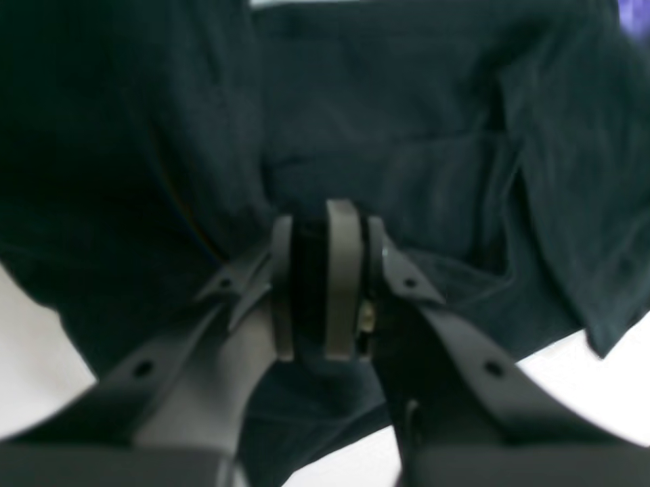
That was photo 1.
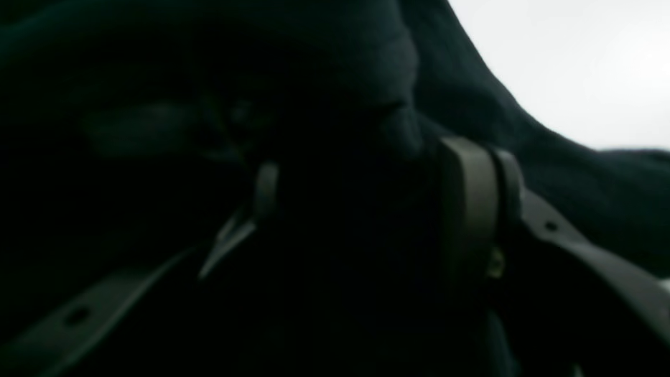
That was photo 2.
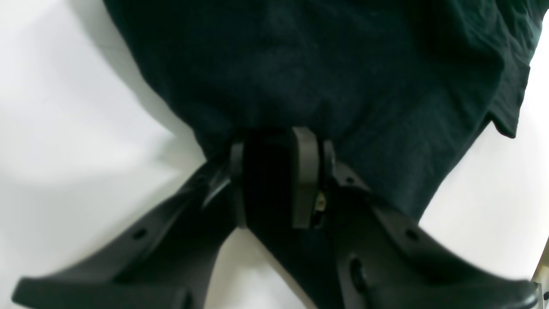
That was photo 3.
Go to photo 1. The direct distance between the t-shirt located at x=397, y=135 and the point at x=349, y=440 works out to 15 cm.
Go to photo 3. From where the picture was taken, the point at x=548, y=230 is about 21 cm away.
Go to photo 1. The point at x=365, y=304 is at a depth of 10 cm.
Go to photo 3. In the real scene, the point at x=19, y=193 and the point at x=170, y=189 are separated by 6 cm, point to point.
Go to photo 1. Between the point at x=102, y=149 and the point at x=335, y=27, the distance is 11 cm.
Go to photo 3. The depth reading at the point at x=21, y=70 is 9 cm.
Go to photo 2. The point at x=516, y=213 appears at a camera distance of 8 cm.
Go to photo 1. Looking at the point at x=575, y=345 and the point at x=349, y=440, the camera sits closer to the point at x=349, y=440.
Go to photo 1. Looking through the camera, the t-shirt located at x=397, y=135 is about 17 cm away.
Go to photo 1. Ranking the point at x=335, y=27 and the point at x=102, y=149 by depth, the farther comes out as the point at x=335, y=27.
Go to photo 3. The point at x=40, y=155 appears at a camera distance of 10 cm.
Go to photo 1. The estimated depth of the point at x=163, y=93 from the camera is 12 cm.
